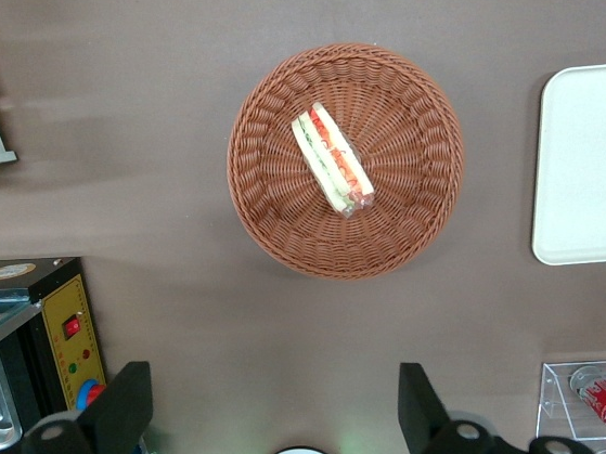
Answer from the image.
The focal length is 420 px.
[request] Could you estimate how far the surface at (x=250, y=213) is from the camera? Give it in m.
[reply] 0.550 m
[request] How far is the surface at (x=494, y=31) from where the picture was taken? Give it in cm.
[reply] 52.2 cm
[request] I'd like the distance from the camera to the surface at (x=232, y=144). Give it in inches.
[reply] 20.4 in
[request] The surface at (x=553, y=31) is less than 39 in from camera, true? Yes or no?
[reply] Yes
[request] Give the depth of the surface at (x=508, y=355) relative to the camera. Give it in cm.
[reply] 64.0 cm
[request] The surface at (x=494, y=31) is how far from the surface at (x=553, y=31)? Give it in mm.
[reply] 72 mm
